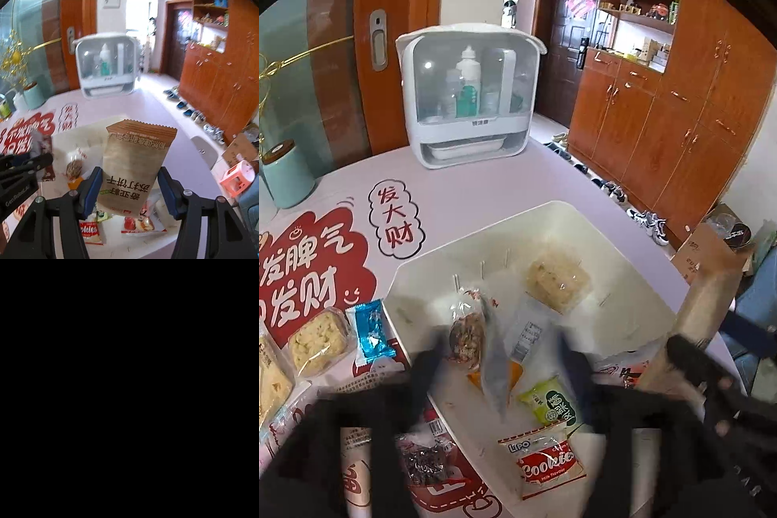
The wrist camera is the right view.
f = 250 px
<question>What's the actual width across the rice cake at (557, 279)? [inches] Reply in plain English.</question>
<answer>Edge to edge, the rice cake at (557, 279) spans 3.0 inches.</answer>
